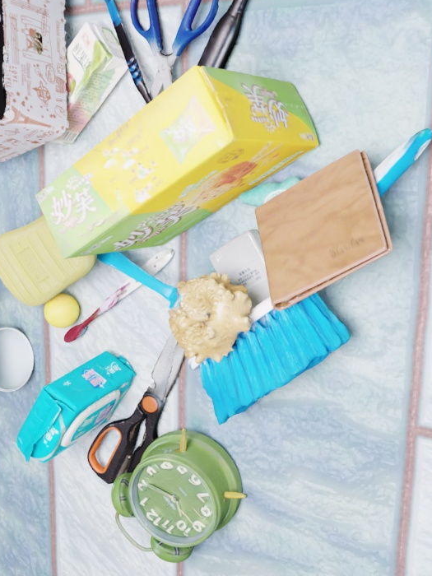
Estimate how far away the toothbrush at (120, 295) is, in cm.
83.8
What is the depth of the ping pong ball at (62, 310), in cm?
87.0
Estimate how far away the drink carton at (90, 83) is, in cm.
79.3
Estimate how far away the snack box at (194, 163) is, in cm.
67.8
